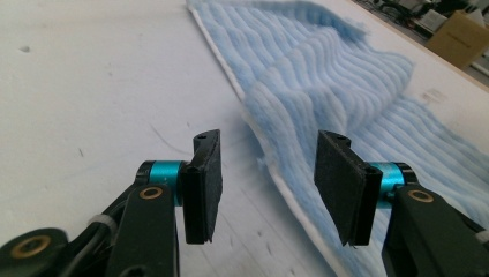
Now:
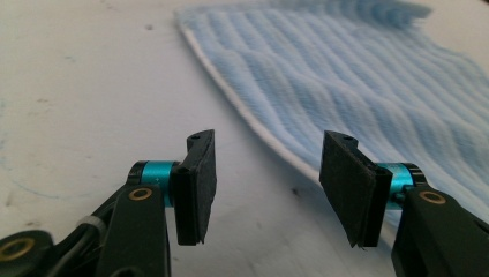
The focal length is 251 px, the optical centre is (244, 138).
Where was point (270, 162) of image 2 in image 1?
hidden
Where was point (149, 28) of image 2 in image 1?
[25, 49]
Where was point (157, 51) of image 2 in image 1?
[32, 73]
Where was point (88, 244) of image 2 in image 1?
on the gripper
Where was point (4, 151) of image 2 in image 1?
out of view
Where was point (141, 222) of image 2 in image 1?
on the gripper
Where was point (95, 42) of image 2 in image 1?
out of view
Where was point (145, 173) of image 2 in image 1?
on the gripper
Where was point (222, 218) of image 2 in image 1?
hidden
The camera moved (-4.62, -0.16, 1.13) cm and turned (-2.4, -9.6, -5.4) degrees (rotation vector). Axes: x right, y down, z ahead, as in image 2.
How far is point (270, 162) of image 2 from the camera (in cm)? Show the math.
Same point in image 1: hidden, so can't triangulate
Estimated depth ≈ 13.9 cm
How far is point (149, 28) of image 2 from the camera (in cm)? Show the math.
Same point in image 1: (25, 49)
Lens distortion: small
With the camera's turn undone = (25, 49) rotated by (2.4, 9.6, 5.4) degrees = (96, 32)
Disparity in x = 96 − 149 = -53 px
Pixels from centre = 96 − 244 = -148 px
Depth = (focal length × move right − pixels from centre × move ahead) / disparity = (251 × (-4.62) − (-148) × 1.13) / (-53) = (-1159.62 − (-167.24)) / (-53) = -992.38 / (-53) = 18.7 cm
